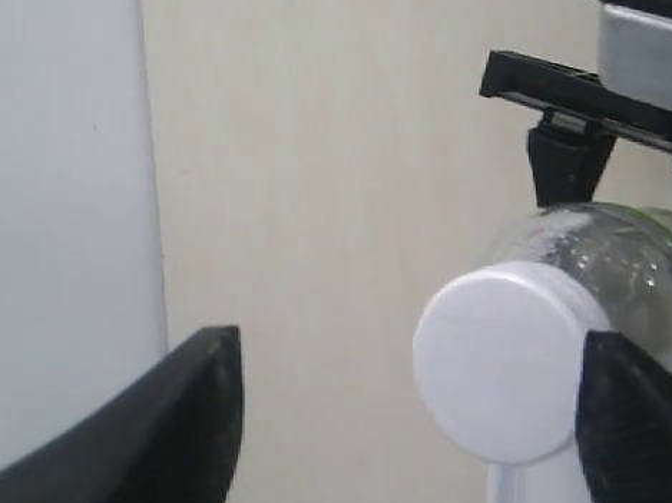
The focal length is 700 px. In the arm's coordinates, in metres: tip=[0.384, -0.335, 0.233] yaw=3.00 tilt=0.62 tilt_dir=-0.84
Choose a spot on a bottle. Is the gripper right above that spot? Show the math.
Bottle: pixel (513, 346)
Going straight down, the gripper lands at: (479, 353)
Error right in the image ~ 0.008 m
Error up in the image ~ 0.002 m
Image right, in the arm's axes = (cos(yaw), sin(yaw)) = (cos(3.00), sin(3.00)) = (-0.990, 0.141)
Image up, in the arm's axes = (-sin(yaw), cos(yaw)) = (-0.141, -0.990)
Move = error right * image right + error up * image up = 0.008 * (-0.990, 0.141) + 0.002 * (-0.141, -0.990) = (-0.008, -0.001) m
Target = tip + move = (0.384, -0.335) + (-0.008, -0.001) = (0.376, -0.336) m
Distance to move = sqrt((-0.008)**2 + (-0.001)**2) = 0.008 m
Lined up (within 0.02 m)? 0.008 < 0.02, so yes
